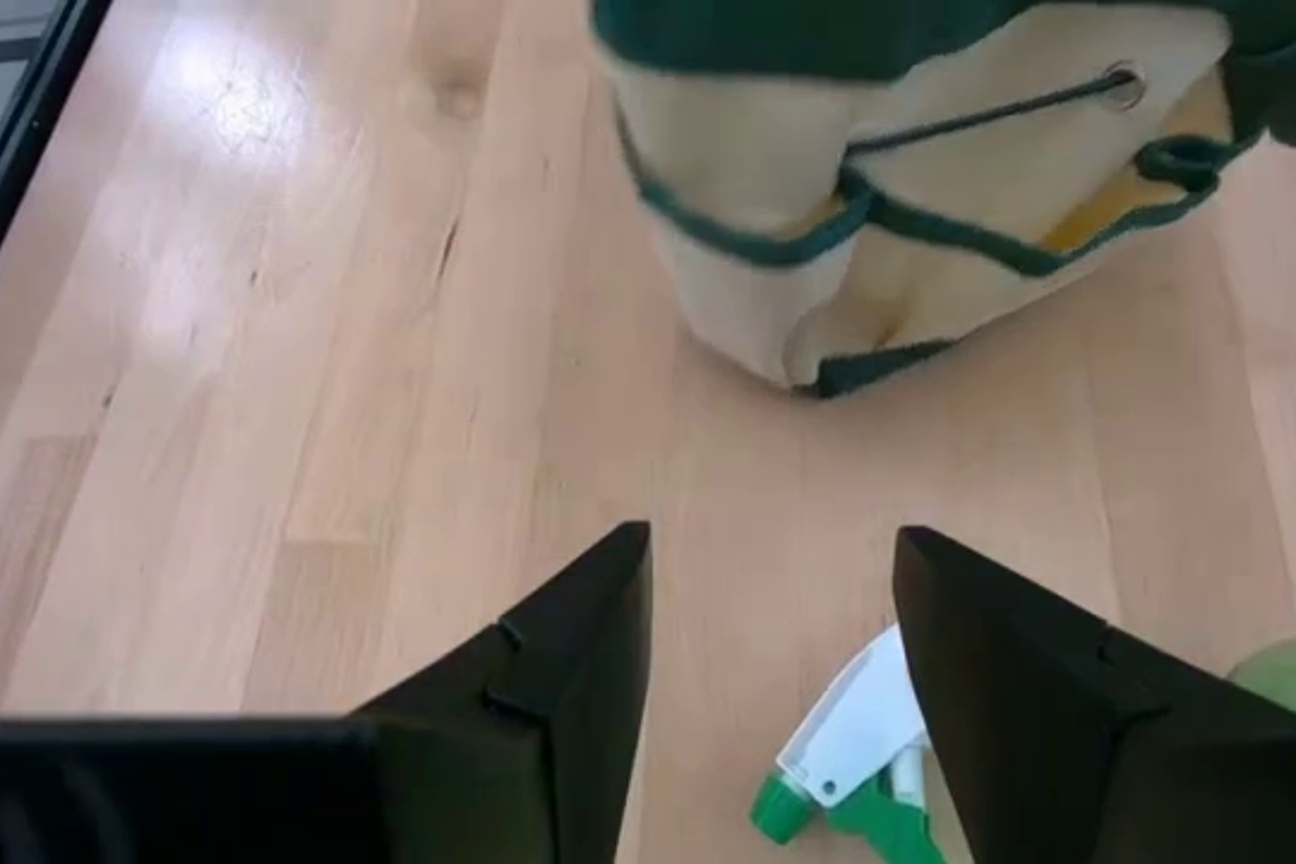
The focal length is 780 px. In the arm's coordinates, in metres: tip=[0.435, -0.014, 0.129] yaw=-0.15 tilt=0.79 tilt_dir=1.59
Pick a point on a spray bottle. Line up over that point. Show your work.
Spray bottle: at (870, 757)
Where the gripper would land: (821, 670)
Error right in the picture ~ 0.013 m
Error up in the picture ~ -0.024 m
Picture right, in the arm's axes = (cos(yaw), sin(yaw)) = (cos(-0.15), sin(-0.15)) = (0.989, -0.149)
Picture up, in the arm's axes = (-sin(yaw), cos(yaw)) = (0.149, 0.989)
Move = error right * picture right + error up * picture up = 0.013 * (0.989, -0.149) + (-0.024) * (0.149, 0.989) = (0.009, -0.026) m
New position = tip + move = (0.435, -0.014) + (0.009, -0.026) = (0.444, -0.040) m
Distance to move = sqrt(0.009**2 + (-0.026)**2) = 0.028 m
Already lined up (within 0.02 m)? 0.028 >= 0.02, so no
